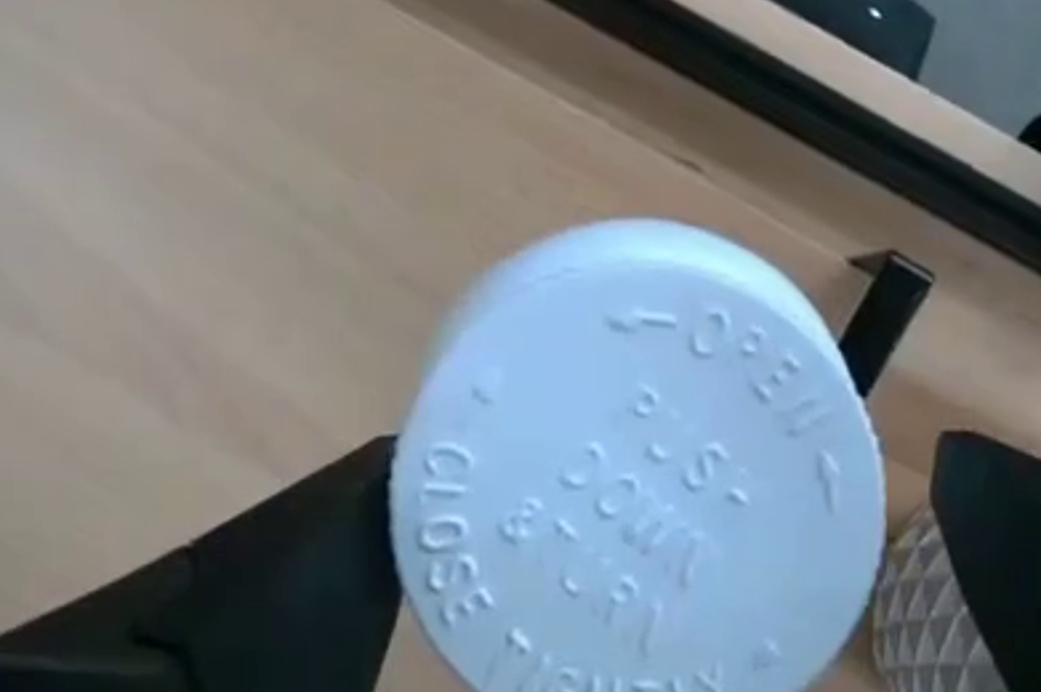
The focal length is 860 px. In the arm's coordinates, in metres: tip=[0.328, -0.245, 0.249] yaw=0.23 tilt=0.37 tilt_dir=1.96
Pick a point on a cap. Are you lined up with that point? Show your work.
Cap: pixel (640, 480)
Where the gripper would land: (687, 467)
Gap right in the image ~ -0.006 m
Gap up in the image ~ 0.001 m
Image right, in the arm's axes = (cos(yaw), sin(yaw)) = (cos(0.23), sin(0.23)) = (0.974, 0.228)
Image up, in the arm's axes = (-sin(yaw), cos(yaw)) = (-0.228, 0.974)
Move = gap right * image right + gap up * image up = -0.006 * (0.974, 0.228) + 0.001 * (-0.228, 0.974) = (-0.006, 0.000) m
Goal = tip + move = (0.328, -0.245) + (-0.006, 0.000) = (0.322, -0.245) m
Length of the move = sqrt((-0.006)**2 + 0.000**2) = 0.006 m
Lined up (within 0.02 m)? 0.006 < 0.02, so yes
